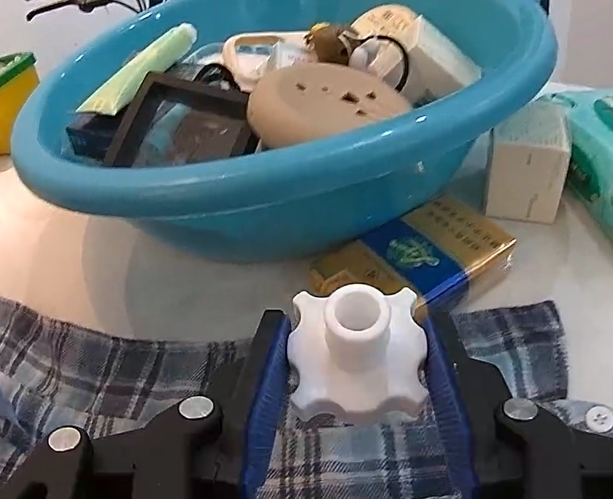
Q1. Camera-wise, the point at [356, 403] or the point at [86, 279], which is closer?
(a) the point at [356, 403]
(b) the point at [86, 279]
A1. a

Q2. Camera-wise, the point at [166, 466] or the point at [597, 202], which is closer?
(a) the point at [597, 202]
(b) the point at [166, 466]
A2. b

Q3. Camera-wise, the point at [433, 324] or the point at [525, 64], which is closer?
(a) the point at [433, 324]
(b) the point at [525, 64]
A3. a

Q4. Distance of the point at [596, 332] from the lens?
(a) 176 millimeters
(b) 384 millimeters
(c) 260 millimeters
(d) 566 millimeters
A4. a

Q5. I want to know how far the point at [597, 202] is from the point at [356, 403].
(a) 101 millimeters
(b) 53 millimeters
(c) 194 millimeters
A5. c

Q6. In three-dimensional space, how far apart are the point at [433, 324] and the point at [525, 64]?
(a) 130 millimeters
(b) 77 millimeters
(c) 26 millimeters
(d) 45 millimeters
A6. a

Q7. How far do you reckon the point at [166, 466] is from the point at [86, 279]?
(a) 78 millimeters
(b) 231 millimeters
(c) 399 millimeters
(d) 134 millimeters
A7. b

